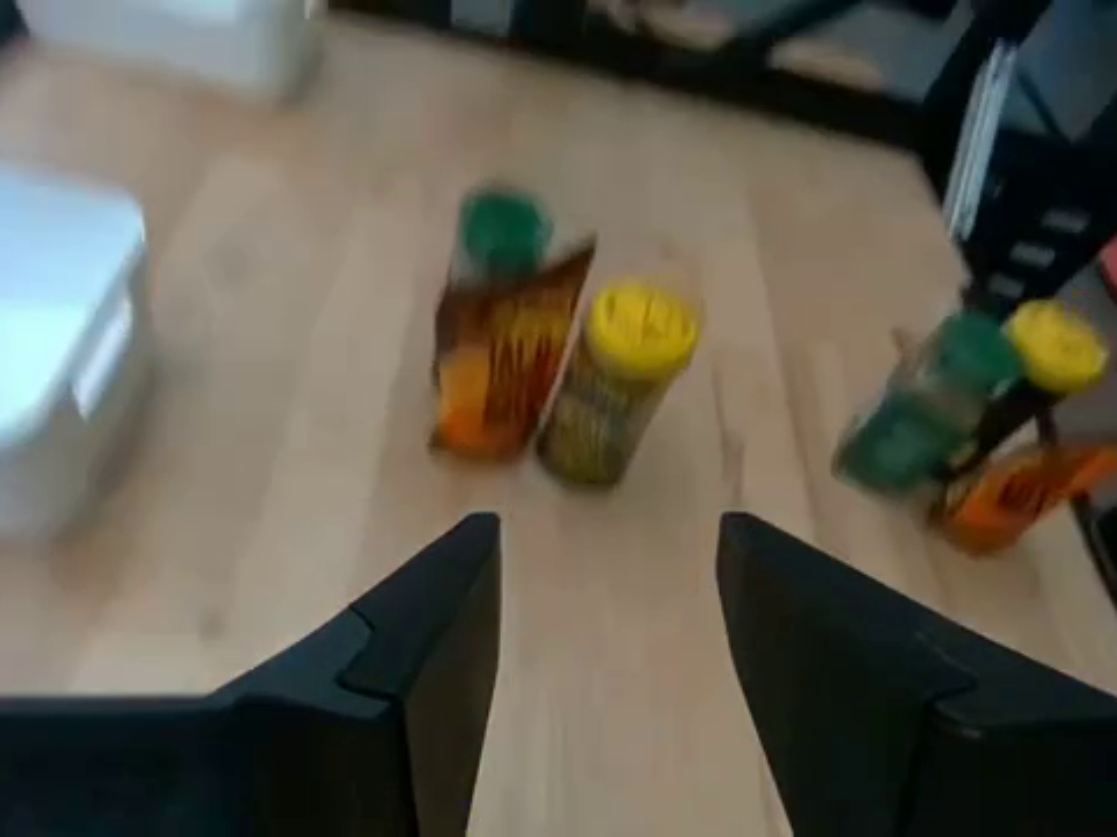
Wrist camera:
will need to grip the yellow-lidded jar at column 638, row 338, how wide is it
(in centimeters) Probably around 4.3 centimeters.
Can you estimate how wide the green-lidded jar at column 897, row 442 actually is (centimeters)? Roughly 4.9 centimeters.
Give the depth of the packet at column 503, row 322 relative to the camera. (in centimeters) Close to 31.7 centimeters.
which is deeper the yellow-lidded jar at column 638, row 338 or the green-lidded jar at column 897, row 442 I think the green-lidded jar.
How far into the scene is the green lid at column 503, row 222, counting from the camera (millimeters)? It's 338 millimeters away.
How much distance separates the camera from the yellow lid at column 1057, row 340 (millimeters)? Its depth is about 382 millimeters.
